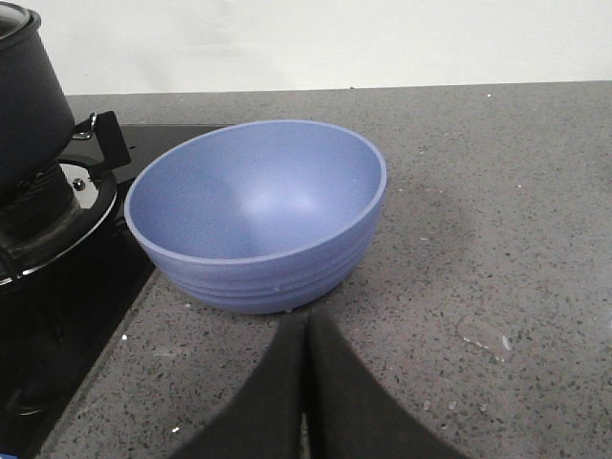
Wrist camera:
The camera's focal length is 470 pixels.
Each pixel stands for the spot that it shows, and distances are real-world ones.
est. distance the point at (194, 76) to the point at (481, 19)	333 mm.
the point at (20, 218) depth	339 mm.
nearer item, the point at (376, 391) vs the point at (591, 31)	The point at (376, 391).
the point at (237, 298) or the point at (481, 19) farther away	The point at (481, 19).
